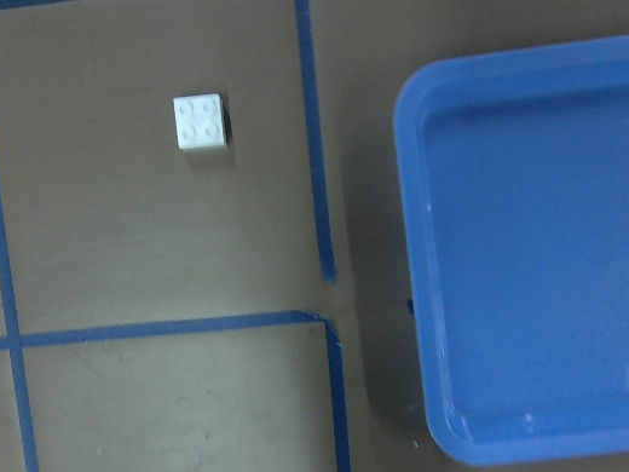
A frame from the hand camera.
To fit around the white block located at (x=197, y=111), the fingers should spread 3.3 cm.
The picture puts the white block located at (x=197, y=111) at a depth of 39.1 cm.
